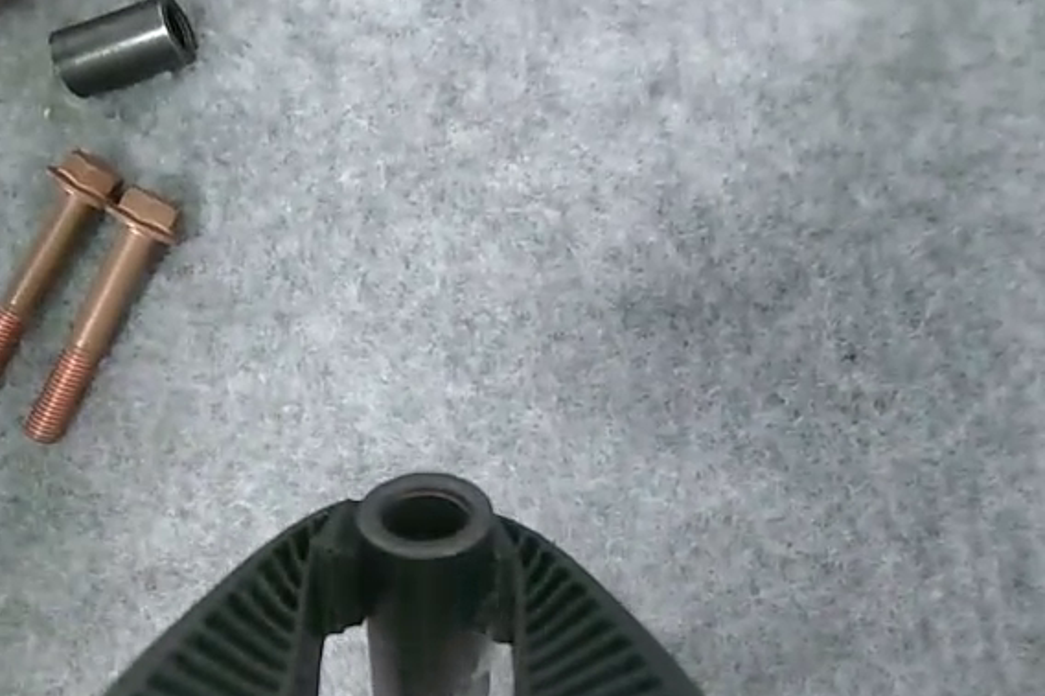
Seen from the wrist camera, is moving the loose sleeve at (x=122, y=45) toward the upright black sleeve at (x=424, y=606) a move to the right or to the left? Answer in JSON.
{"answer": "right"}
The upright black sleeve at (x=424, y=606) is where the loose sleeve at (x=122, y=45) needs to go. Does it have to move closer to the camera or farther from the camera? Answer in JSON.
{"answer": "closer"}
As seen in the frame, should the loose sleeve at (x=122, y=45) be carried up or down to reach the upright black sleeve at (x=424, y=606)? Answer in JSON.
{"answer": "down"}
